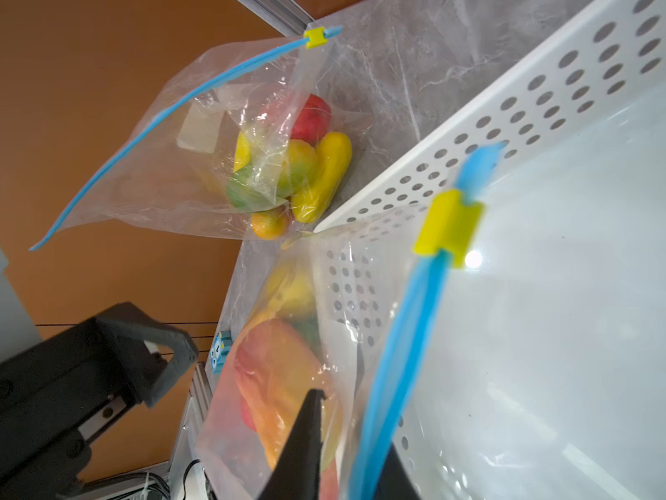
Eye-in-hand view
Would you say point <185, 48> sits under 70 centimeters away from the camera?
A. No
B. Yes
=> B
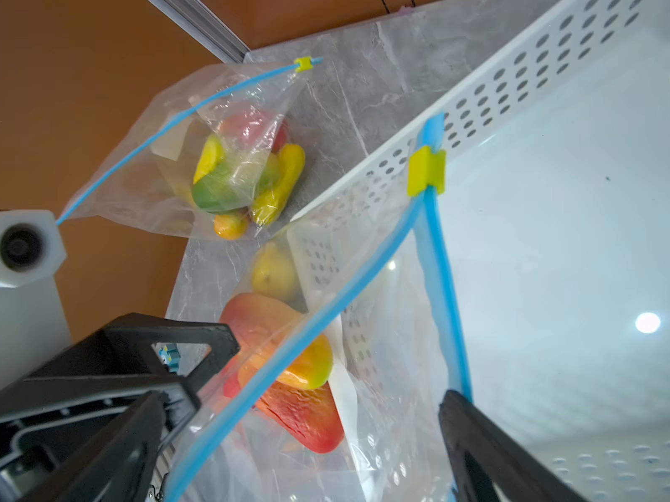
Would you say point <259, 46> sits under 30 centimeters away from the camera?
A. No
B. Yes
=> A
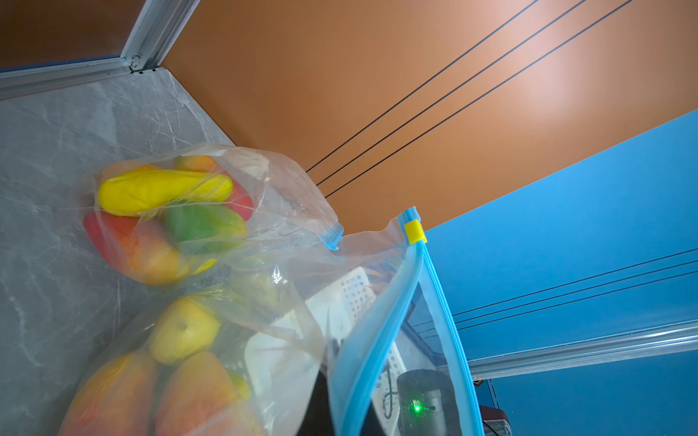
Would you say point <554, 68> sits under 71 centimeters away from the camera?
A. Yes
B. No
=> A
